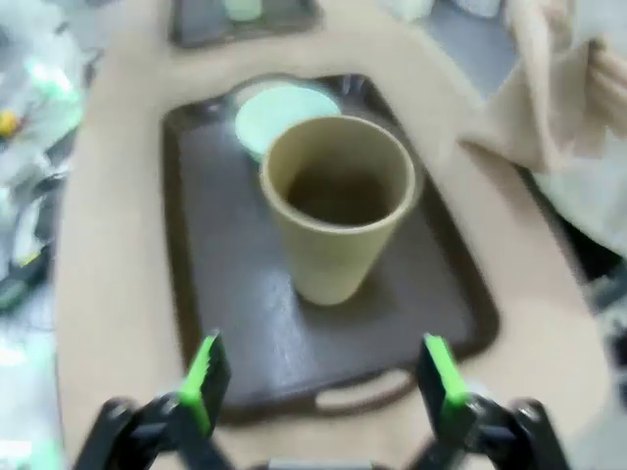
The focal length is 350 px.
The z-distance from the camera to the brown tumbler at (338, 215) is 11.7 in.
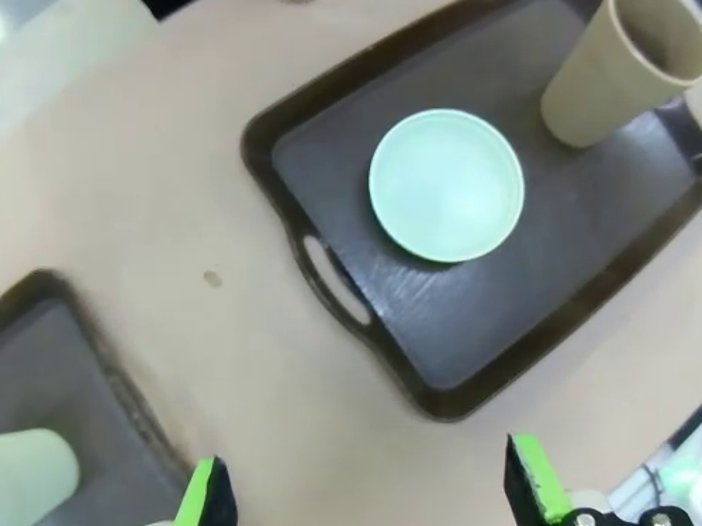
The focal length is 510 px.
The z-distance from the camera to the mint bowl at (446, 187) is 14.5 in.
